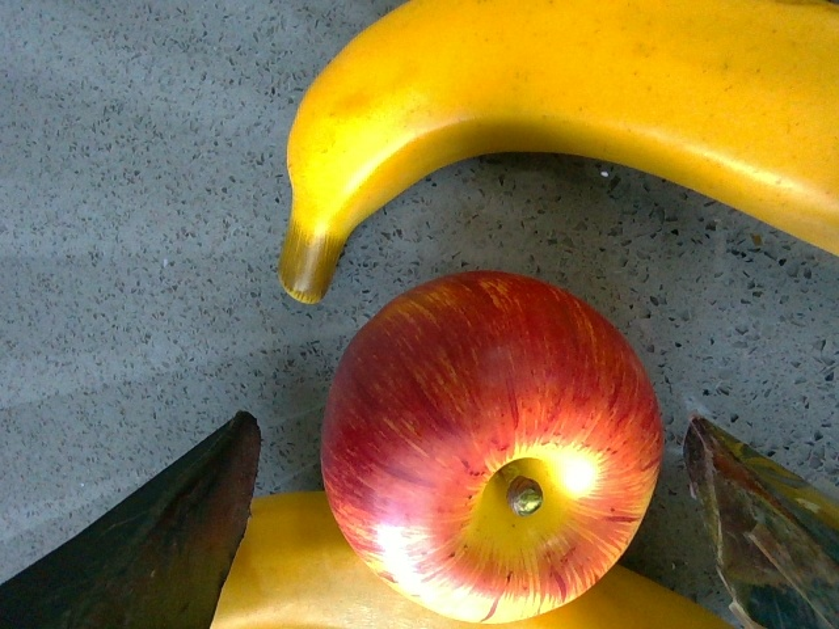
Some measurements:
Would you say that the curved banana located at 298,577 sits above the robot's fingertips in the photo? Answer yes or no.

No

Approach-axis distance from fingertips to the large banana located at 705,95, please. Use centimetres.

2.9 centimetres

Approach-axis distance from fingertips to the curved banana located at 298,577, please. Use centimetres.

1.4 centimetres

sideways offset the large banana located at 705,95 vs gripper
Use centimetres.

Right: 4.6 centimetres

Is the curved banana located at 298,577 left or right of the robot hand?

Left

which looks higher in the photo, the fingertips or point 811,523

The fingertips

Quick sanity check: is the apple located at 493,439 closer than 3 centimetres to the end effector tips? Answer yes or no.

Yes

